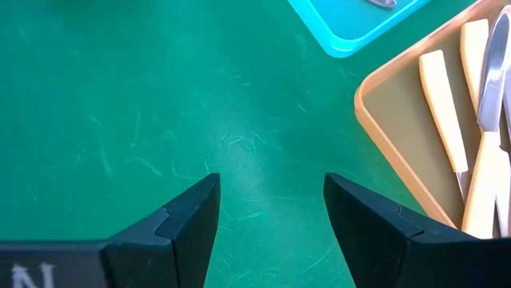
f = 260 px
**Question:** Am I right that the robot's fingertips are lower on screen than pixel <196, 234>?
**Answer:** No.

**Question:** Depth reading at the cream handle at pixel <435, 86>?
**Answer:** 236mm.

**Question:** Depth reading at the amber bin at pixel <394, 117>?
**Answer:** 250mm.

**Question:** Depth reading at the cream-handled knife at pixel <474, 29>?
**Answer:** 231mm.

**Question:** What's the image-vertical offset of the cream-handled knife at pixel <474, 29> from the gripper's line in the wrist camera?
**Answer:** Up: 71mm.

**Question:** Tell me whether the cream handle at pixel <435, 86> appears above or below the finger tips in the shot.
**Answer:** Above.

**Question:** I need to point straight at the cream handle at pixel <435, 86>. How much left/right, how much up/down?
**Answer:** Right: 154mm / up: 22mm.

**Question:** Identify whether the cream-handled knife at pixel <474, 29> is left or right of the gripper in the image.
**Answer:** Right.

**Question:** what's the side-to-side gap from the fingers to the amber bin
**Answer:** Right: 124mm.

